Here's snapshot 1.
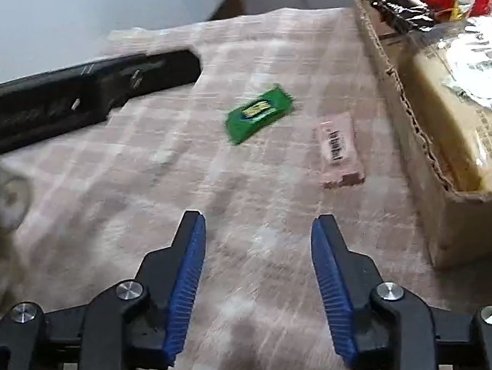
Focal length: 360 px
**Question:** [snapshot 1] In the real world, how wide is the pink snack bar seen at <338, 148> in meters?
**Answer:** 0.02

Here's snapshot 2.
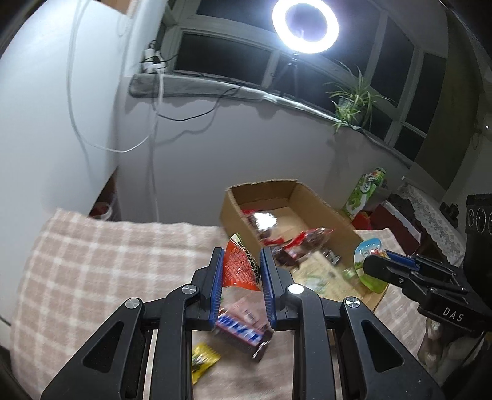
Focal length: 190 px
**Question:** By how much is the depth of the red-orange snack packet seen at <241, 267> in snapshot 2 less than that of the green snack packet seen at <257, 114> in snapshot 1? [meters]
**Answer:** 0.12

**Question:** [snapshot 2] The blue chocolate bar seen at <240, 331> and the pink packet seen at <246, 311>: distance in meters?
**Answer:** 0.04

